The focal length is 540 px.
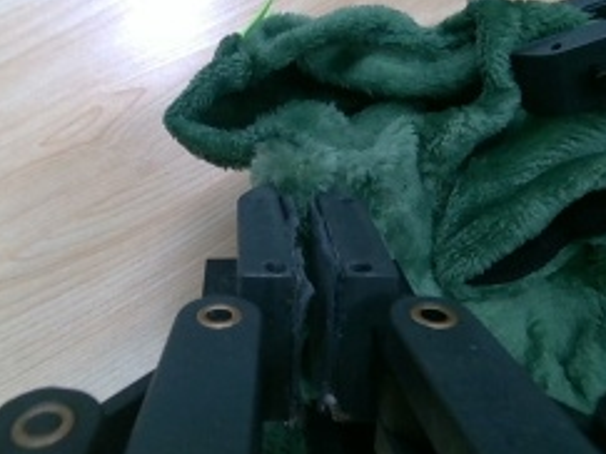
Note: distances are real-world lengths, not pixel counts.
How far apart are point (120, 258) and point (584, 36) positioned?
183mm

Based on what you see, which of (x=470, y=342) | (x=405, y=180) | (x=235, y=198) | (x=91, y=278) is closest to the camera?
(x=470, y=342)

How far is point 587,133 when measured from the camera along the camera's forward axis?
163 millimetres

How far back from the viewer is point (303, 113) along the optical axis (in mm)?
159

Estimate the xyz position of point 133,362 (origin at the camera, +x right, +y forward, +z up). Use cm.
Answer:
(-6.6, 20.5, -5.2)

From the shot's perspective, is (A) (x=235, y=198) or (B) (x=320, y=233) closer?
(B) (x=320, y=233)

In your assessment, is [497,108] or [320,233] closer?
[320,233]

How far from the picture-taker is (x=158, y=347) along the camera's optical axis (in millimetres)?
209

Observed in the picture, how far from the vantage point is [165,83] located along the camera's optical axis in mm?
282

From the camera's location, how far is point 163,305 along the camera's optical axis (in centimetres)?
21.8

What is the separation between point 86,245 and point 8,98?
10.0 cm

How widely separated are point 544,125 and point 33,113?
228 mm

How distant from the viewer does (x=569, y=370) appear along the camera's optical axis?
186mm

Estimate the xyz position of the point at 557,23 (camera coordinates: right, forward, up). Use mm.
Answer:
(72, 160, 58)

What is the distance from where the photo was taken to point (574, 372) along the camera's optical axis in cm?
18.6

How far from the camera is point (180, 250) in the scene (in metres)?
0.233

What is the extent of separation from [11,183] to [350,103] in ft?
0.532

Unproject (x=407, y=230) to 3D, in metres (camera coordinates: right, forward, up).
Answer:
(0.027, 0.146, -0.001)

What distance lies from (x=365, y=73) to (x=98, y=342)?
14.1cm

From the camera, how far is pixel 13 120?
0.253 meters

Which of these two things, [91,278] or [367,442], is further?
[91,278]

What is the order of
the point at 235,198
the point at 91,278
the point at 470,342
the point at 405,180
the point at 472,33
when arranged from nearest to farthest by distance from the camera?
the point at 470,342 < the point at 405,180 < the point at 472,33 < the point at 91,278 < the point at 235,198

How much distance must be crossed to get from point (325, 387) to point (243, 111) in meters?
0.104
